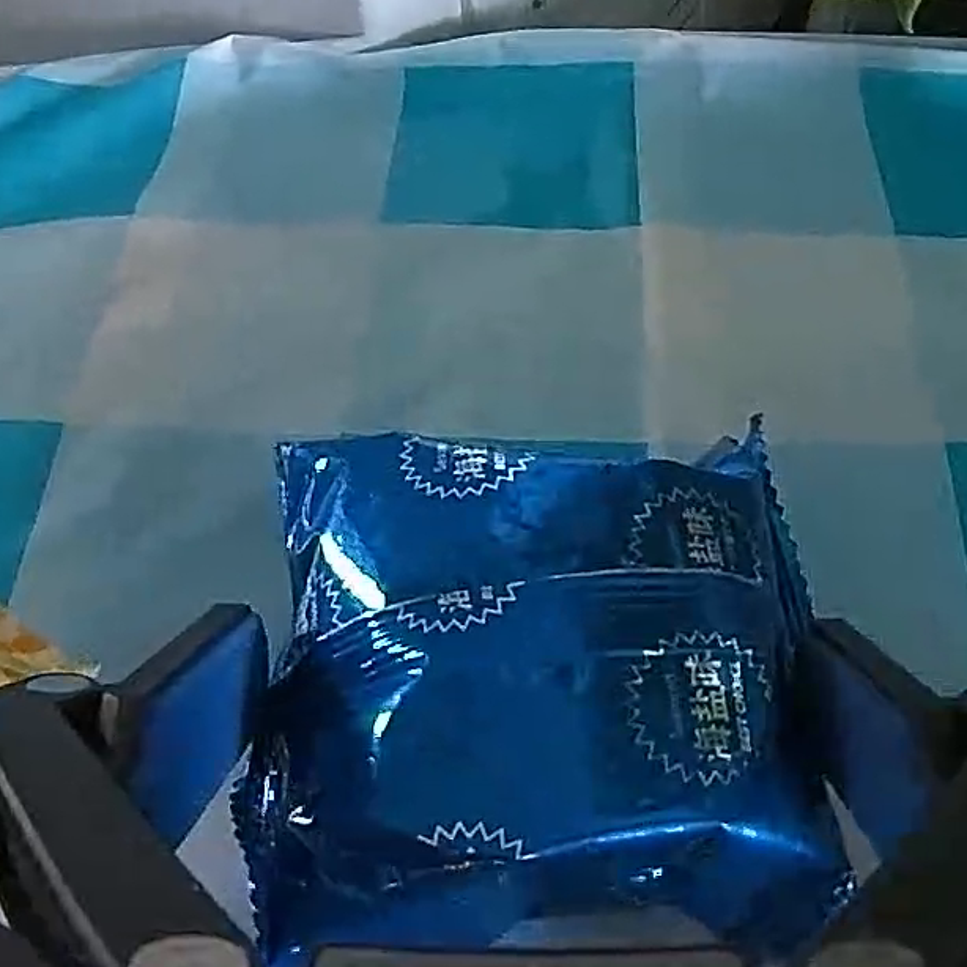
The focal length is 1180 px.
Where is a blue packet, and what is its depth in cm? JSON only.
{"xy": [545, 666], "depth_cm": 11.9}
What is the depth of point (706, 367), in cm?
22.2
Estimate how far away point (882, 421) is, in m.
0.213
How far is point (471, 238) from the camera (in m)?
0.245
